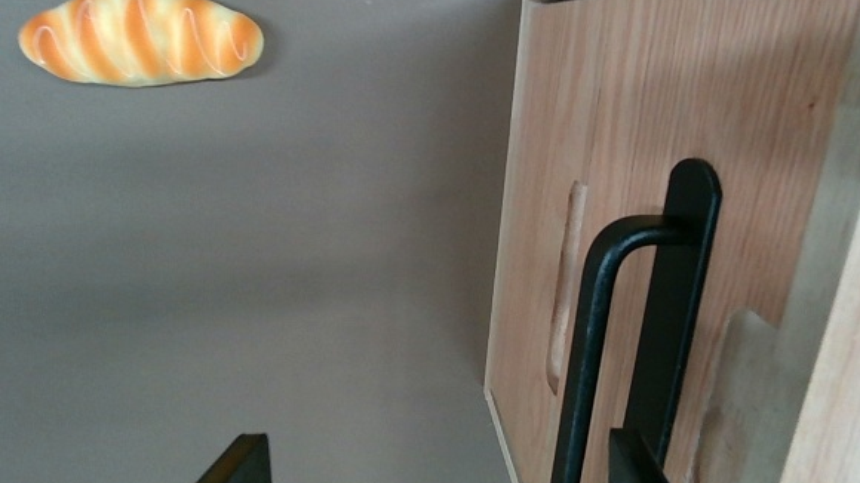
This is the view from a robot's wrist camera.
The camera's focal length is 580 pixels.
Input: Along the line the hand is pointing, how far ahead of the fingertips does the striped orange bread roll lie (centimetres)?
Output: Close to 20.6 centimetres.
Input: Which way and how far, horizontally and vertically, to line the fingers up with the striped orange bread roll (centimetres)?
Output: Needs 18.8 centimetres left and 13.8 centimetres up to point at the striped orange bread roll.
